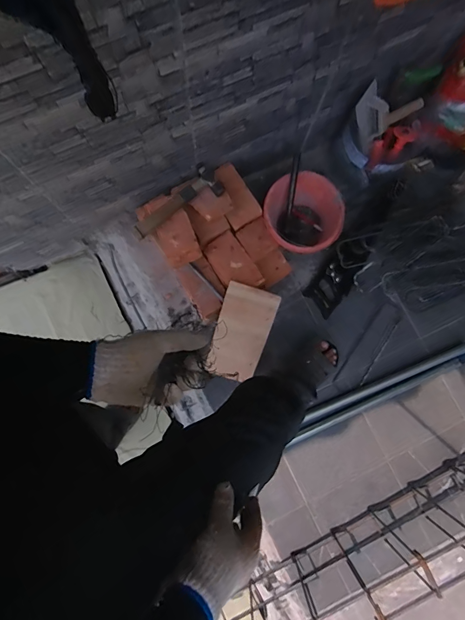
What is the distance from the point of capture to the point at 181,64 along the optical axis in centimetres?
73.8

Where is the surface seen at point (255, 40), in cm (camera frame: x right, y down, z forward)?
(4.9, -56.9, 77.5)

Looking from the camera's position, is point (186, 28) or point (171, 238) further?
point (171, 238)

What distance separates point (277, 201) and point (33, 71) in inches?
29.41

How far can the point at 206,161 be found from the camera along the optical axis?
44.48 inches

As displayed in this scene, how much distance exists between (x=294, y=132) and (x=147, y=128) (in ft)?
1.87

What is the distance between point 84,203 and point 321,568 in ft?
4.36

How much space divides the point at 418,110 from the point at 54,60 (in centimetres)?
111.5

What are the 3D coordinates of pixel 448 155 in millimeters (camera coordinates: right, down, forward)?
(790, -562, 1342)

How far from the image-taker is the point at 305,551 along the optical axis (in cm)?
118.0

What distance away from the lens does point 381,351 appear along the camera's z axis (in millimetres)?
1283

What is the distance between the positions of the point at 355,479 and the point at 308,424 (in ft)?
0.77

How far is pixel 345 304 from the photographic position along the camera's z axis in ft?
4.22

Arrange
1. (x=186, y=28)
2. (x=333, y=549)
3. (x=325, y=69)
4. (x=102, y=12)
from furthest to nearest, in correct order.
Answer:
(x=333, y=549) > (x=325, y=69) > (x=186, y=28) > (x=102, y=12)

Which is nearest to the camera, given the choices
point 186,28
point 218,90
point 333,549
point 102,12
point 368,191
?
point 102,12

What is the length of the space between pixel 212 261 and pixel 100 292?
1.647 feet

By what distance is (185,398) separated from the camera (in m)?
1.31

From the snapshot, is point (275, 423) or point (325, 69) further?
point (325, 69)

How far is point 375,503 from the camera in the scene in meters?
1.20

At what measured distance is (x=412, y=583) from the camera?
1.18 m

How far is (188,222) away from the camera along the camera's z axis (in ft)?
3.62

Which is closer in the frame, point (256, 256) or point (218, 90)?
point (218, 90)

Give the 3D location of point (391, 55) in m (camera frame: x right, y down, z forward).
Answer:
(0.458, -0.732, 1.058)
